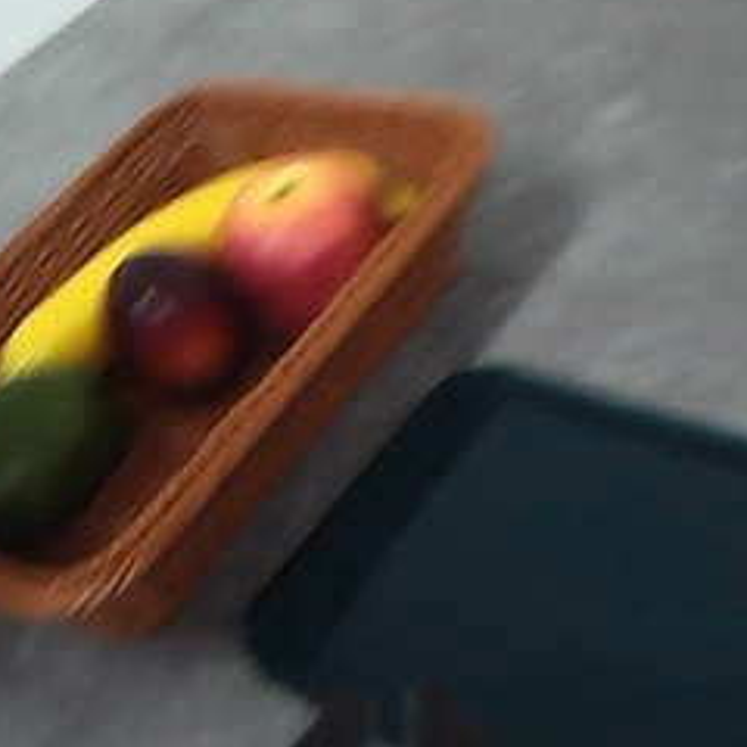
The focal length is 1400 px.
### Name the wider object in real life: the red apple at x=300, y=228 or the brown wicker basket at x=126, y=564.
brown wicker basket

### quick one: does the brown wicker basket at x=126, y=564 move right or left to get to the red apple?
right

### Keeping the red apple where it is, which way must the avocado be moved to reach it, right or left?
right

